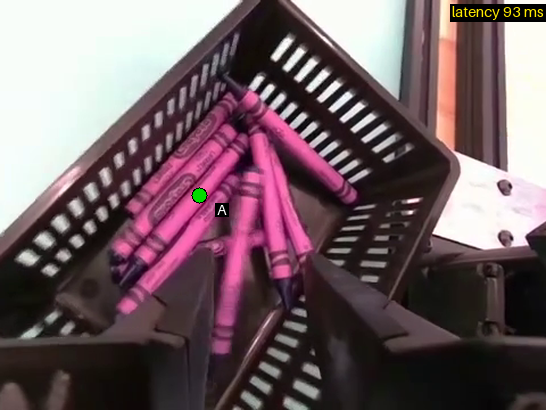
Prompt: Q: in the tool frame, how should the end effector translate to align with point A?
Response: left 2.3 cm; up 0.5 cm

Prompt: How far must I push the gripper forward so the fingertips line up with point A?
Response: approx. 5.4 cm

